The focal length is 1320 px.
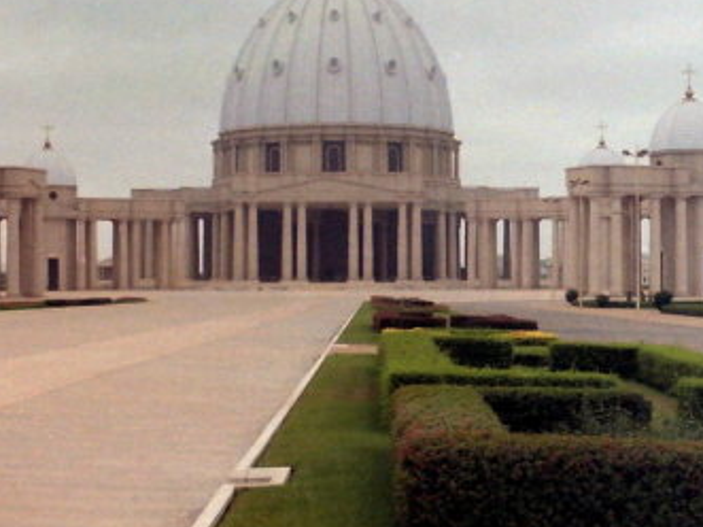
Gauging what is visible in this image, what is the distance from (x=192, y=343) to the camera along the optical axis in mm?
34595

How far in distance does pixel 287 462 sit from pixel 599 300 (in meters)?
61.6

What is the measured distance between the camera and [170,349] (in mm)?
31924

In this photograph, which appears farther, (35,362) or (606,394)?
(35,362)

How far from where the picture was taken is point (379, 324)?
1449 inches

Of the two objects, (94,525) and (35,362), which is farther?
(35,362)

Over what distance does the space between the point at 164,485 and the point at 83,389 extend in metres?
9.18

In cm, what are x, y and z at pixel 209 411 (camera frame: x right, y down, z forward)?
(-200, 208, 1873)

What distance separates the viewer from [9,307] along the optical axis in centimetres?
6482

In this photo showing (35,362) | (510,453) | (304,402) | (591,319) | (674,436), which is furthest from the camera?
(591,319)

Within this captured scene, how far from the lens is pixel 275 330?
41.4 m

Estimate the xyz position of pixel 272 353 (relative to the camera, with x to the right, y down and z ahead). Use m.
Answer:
(-1.81, 2.08, 30.66)

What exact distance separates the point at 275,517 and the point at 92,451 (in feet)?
14.1

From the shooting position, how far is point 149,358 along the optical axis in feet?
94.9

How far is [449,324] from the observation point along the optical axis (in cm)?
3707

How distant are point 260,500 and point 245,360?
16.9 m

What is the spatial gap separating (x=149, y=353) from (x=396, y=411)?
57.5 feet

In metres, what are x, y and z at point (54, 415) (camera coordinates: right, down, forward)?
(-4.00, 2.04, 17.90)

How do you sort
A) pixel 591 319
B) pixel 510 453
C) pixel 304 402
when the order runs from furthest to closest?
pixel 591 319 → pixel 304 402 → pixel 510 453

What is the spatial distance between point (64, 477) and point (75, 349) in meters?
19.4

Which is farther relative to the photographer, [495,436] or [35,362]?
[35,362]

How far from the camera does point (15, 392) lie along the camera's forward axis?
21.1 meters

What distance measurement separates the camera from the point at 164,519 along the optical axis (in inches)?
441
